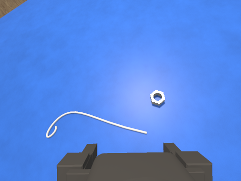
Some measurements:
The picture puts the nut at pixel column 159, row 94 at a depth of 25.5 cm.
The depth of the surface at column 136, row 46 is 32.5 cm.
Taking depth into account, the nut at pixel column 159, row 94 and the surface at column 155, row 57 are 9.9 cm apart.
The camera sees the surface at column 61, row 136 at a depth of 27.1 cm.
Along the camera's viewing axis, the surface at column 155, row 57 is 30.0 cm out.
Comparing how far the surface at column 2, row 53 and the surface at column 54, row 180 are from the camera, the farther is the surface at column 2, row 53.
